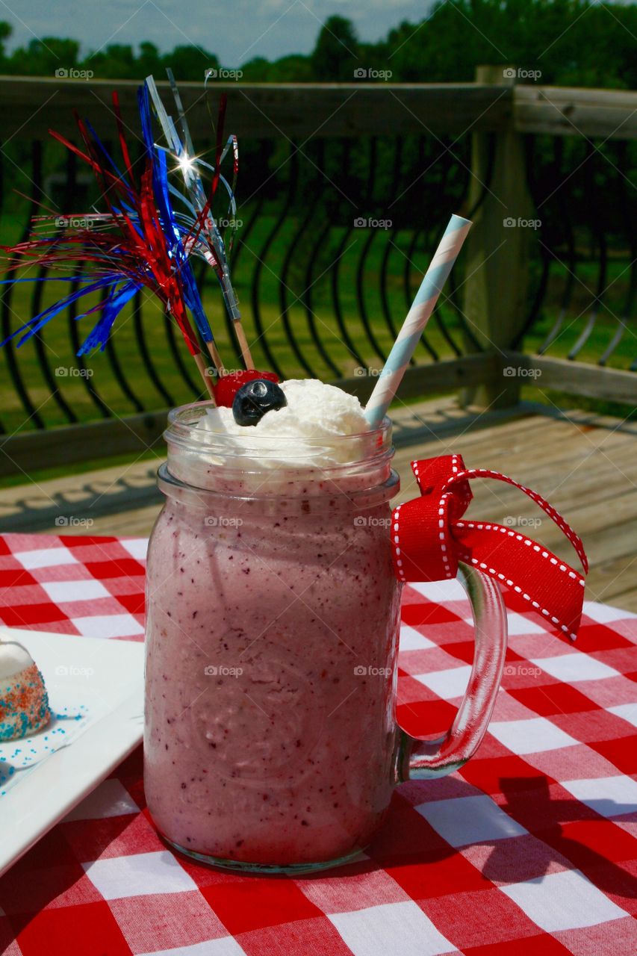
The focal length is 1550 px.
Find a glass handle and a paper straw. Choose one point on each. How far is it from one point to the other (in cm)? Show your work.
Glass handle: pixel (474, 693), depth ≈ 49.8 cm
Paper straw: pixel (417, 320), depth ≈ 47.5 cm
Difference in the image plane ≈ 11.9 cm
Depth difference = 49.8 - 47.5 = 2.3 cm
Straight-line distance = √(difference in the image plane² + depth difference²) = √(11.9² + 2.3²) = 12.1 cm
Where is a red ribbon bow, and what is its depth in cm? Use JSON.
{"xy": [483, 543], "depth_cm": 48.3}
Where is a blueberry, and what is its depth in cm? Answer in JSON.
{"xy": [256, 400], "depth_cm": 46.6}
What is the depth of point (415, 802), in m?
0.520
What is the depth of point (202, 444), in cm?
46.6
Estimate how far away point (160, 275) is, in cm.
46.6
